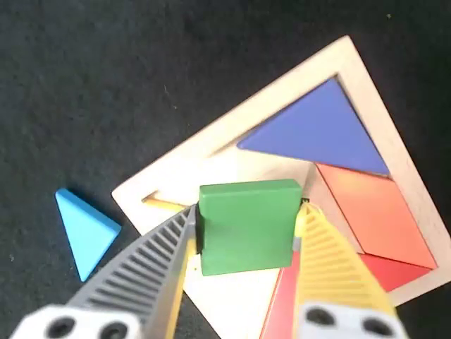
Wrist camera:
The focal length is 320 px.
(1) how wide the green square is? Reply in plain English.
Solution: The estimated width of the green square is 3.6 centimeters.
